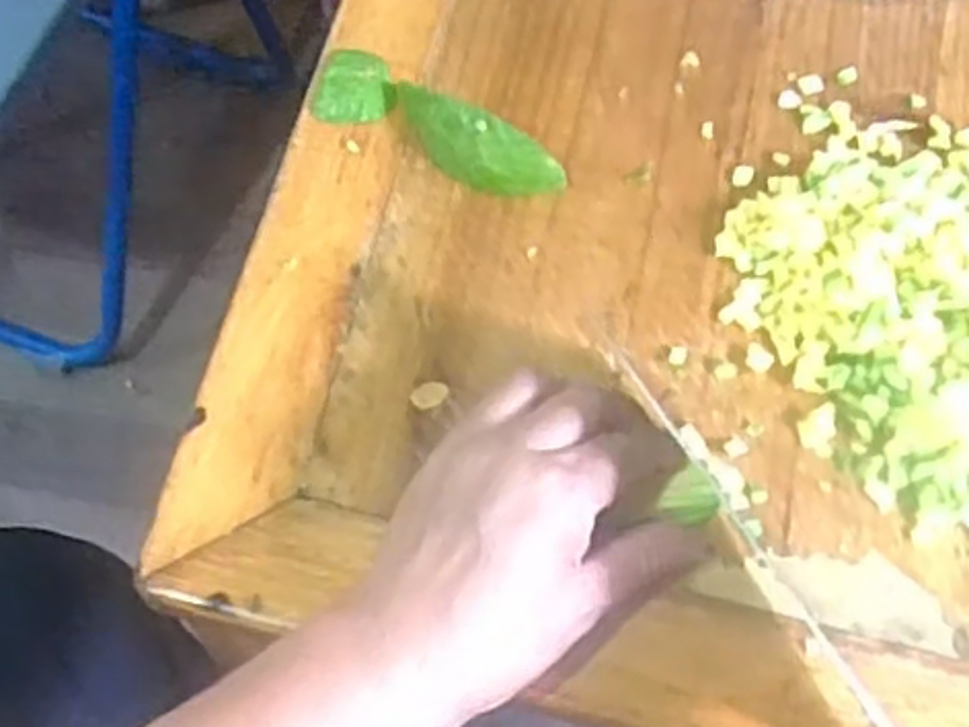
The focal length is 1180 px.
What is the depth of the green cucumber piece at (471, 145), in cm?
51.8
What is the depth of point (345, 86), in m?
0.549
